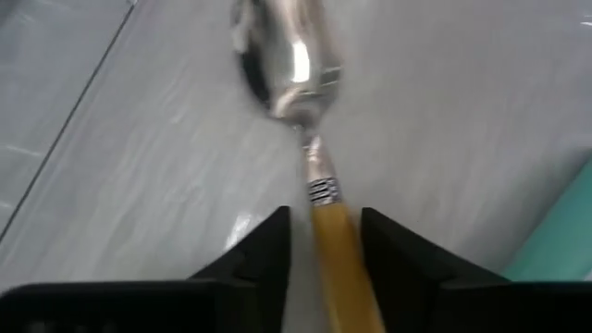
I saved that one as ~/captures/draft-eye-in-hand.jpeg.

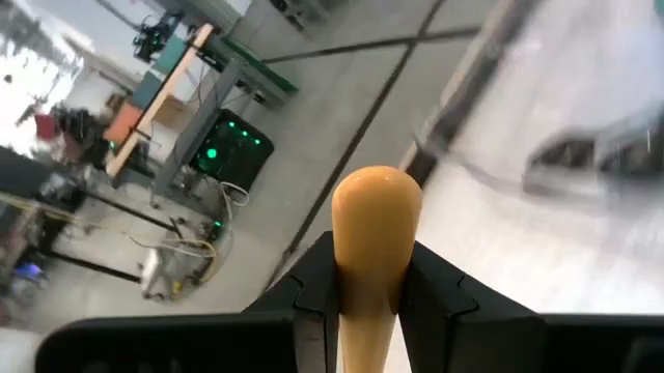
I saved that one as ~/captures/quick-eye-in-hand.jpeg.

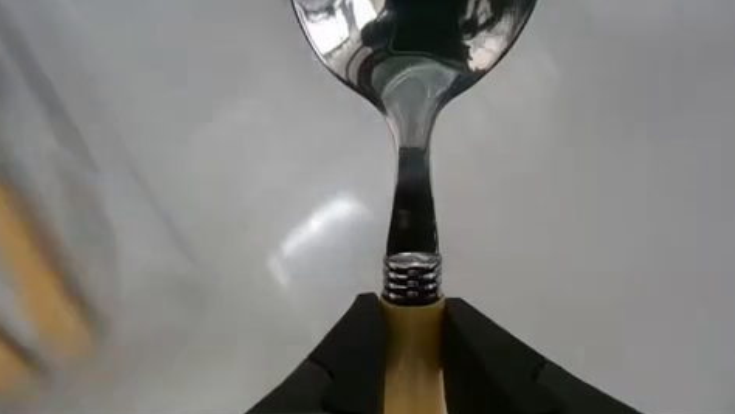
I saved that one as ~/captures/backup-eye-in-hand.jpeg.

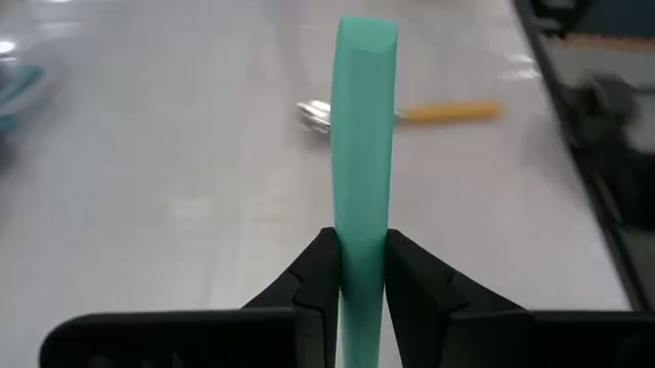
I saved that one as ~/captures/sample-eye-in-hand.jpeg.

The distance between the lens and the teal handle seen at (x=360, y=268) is 9.5 cm.
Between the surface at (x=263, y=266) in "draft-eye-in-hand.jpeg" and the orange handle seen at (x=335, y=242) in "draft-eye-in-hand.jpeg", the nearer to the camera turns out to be the surface at (x=263, y=266) in "draft-eye-in-hand.jpeg".
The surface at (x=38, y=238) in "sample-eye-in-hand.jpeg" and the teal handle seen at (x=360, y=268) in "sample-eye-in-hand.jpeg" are 30.3 cm apart.
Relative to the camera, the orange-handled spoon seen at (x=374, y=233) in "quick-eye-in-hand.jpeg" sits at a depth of 7.6 cm.
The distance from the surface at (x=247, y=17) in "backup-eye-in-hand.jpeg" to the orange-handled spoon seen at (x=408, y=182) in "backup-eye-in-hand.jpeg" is 19.5 cm.
